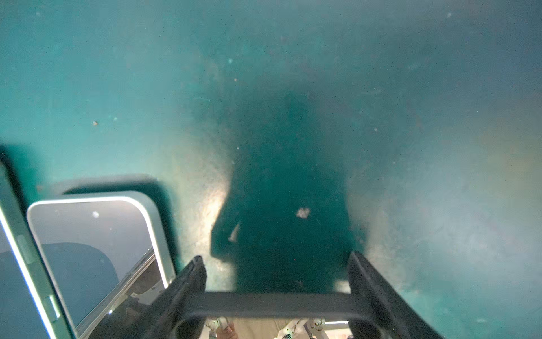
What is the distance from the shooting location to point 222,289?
0.108 m

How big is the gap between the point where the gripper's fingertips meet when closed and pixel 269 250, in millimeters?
7

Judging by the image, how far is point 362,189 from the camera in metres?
0.088

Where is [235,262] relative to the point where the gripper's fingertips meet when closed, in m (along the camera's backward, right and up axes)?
(-0.009, -0.019, -0.003)

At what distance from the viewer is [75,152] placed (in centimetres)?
10.1

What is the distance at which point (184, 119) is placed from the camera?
90mm

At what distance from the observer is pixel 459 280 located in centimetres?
9.2

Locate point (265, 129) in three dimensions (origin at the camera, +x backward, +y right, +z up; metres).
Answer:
(-0.087, -0.003, 0.011)

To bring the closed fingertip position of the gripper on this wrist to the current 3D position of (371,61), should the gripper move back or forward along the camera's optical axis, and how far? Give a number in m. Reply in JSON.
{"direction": "back", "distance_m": 0.018}

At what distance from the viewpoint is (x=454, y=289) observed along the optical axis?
9.3 centimetres

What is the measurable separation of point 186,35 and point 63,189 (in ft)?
0.351

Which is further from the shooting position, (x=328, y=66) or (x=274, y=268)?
(x=274, y=268)

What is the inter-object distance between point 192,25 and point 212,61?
0.015 meters

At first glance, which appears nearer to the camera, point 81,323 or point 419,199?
point 419,199

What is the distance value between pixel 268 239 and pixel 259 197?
22mm

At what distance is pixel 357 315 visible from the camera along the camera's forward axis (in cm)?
6.1

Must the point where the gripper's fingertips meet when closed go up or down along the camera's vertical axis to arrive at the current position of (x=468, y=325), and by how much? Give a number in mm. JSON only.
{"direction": "down", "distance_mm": 30}

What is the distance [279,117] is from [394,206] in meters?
0.065

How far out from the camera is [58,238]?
0.107 meters

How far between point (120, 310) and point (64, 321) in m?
0.049

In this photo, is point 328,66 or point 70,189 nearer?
point 328,66

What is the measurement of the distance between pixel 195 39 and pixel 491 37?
0.115 metres

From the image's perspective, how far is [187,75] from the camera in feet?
0.280

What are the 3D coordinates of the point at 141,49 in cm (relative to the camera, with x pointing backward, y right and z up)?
(-8.5, -5.9, 4.5)

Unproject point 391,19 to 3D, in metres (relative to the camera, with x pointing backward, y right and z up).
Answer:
(-0.073, 0.045, 0.049)
